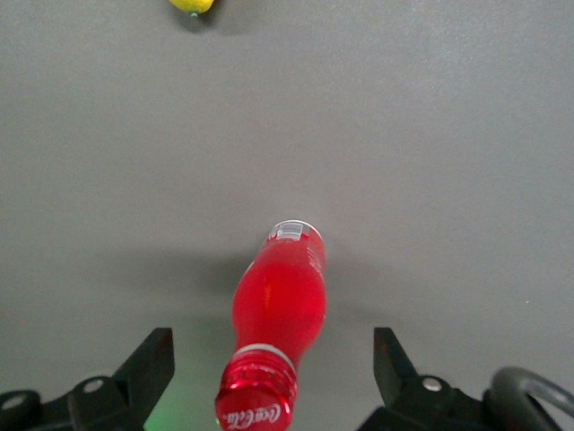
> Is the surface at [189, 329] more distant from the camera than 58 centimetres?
no
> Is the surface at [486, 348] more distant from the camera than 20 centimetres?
yes
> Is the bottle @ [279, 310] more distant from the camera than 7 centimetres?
yes
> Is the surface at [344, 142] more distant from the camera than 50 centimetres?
no
